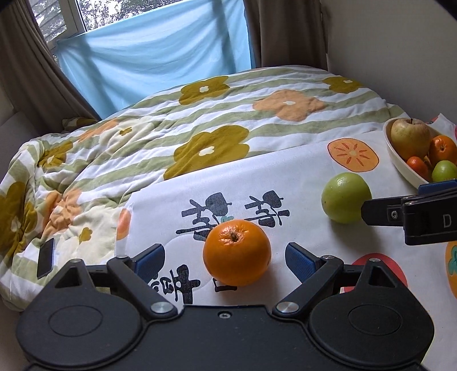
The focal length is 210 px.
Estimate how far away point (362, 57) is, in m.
0.820
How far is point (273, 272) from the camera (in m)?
0.190
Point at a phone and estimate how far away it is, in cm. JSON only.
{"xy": [46, 255], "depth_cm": 48.1}
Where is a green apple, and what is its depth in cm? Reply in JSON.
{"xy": [345, 193], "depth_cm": 18.1}
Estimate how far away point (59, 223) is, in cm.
57.7
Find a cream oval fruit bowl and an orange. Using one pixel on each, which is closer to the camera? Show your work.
Cream oval fruit bowl: at (405, 170), depth ≈ 20.1 cm
Orange: at (237, 249), depth ≈ 16.5 cm
Depths: 16.5 < 20.1
Closer to the camera: orange
